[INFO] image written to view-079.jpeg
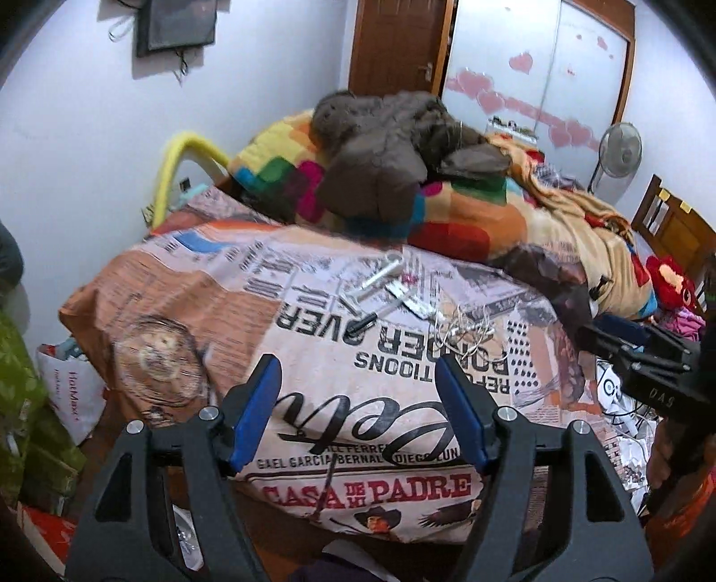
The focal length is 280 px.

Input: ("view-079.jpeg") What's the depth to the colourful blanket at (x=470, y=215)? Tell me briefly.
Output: 0.530 meters.
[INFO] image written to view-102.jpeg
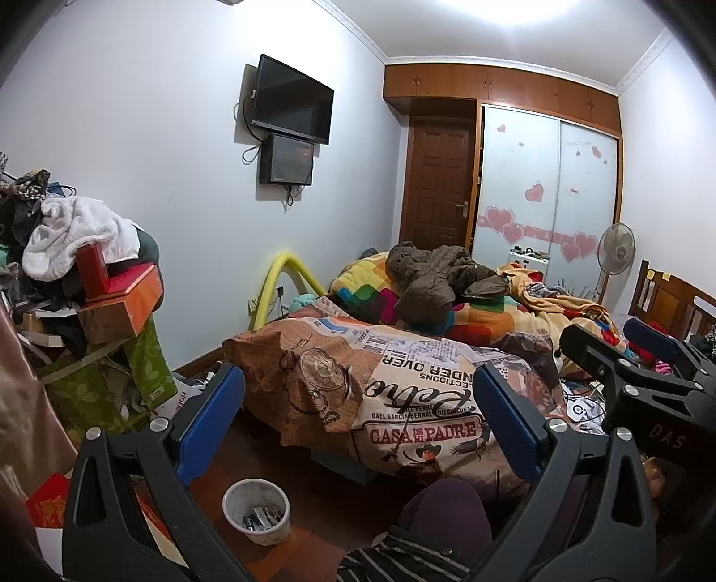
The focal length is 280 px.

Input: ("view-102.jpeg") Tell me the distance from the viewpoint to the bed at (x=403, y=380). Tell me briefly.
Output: Estimated at 0.675 meters.
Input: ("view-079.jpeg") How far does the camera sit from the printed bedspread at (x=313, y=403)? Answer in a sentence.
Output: I'd say 0.283 meters.
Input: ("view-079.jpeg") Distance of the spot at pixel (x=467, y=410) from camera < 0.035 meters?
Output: No
